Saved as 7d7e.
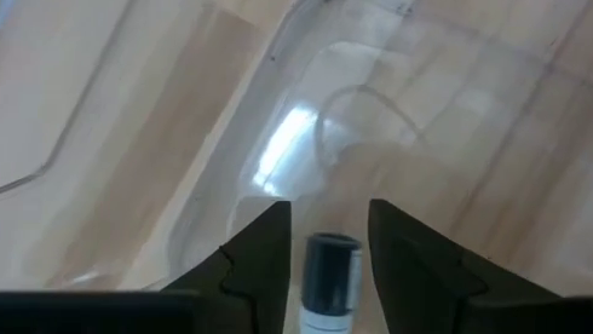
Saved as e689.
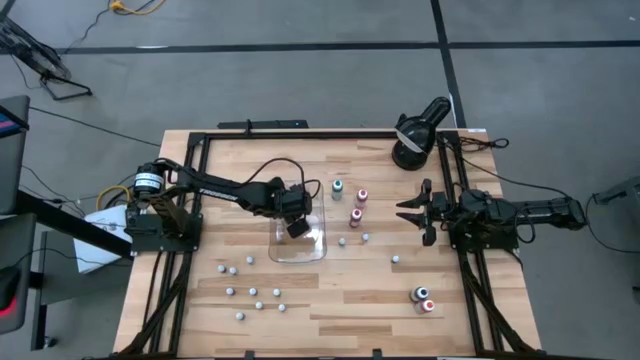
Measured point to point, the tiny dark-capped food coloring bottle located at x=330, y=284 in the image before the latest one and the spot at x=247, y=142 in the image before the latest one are 6.3 cm apart.
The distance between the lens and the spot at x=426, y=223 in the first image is 14.3 cm.
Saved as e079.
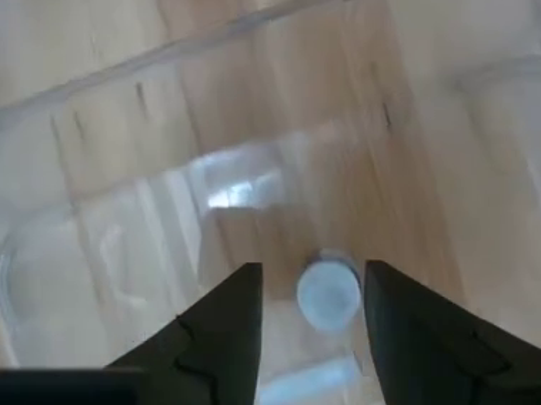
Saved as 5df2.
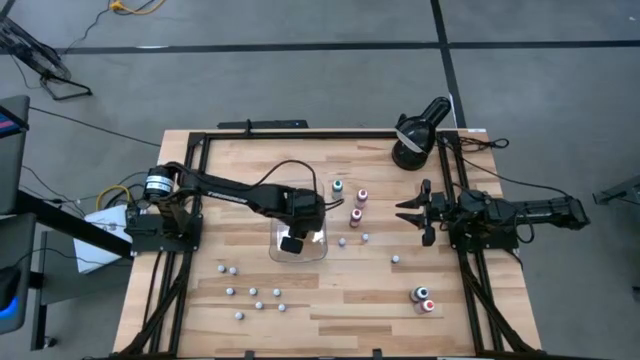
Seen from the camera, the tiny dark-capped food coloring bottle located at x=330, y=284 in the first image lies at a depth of 12.7 cm.
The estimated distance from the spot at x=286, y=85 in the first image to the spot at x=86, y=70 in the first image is 9.0 cm.
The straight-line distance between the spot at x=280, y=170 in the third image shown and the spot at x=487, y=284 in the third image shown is 8.1 cm.
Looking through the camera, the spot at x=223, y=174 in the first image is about 15.7 cm away.
